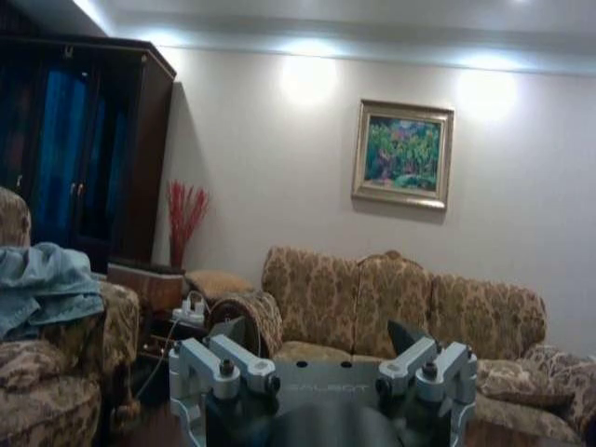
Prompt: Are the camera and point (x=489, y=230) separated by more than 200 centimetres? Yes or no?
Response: yes

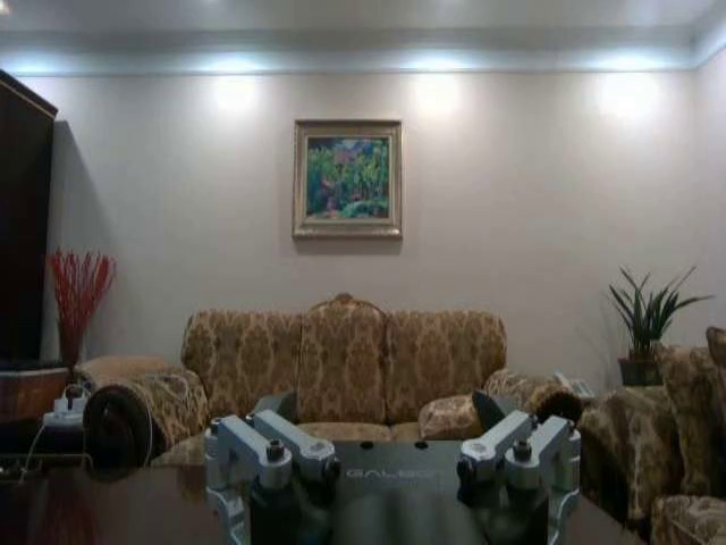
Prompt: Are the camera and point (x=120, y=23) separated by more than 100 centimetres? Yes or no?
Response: yes

